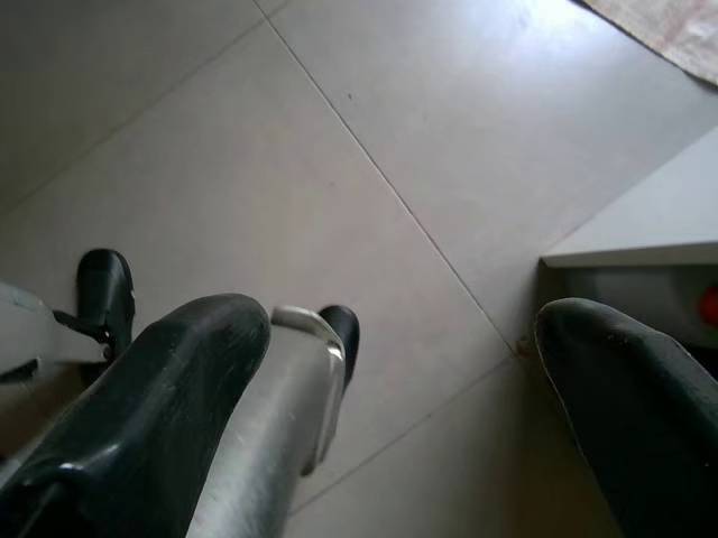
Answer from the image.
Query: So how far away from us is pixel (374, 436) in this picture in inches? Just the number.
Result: 24.4
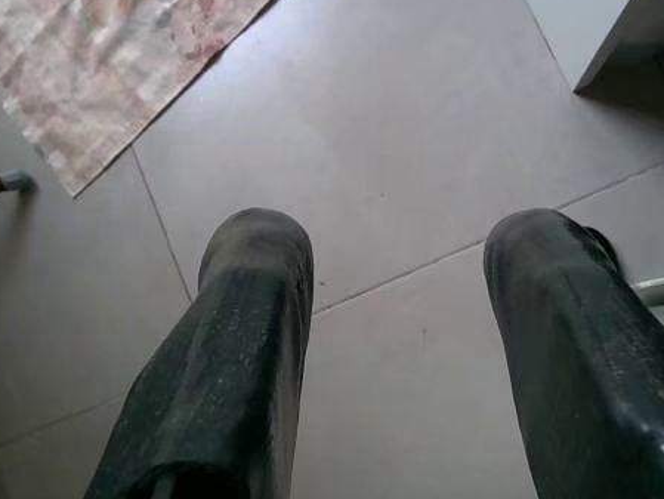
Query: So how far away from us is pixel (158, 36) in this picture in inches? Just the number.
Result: 28.3
